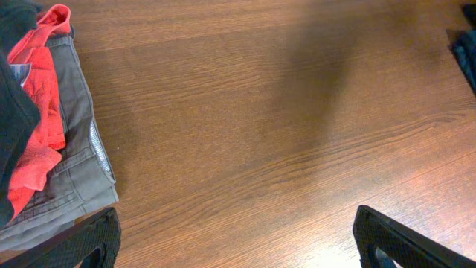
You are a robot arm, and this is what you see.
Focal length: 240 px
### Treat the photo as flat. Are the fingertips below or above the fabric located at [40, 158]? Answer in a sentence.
In the photo, the fingertips are below the fabric located at [40, 158].

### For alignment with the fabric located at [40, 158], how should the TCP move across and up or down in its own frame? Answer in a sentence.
The in-plane displacement from the gripper axis to the fabric located at [40, 158] amounts to 19.4cm left and 5.2cm down.

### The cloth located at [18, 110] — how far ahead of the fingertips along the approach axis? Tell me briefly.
About 14.1cm.

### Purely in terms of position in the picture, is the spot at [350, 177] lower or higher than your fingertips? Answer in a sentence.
In the picture, the spot at [350, 177] appears higher than the fingertips.

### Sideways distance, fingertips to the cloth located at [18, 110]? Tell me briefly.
20.7cm left to line up with the cloth located at [18, 110].

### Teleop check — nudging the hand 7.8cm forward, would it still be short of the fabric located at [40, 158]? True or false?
true

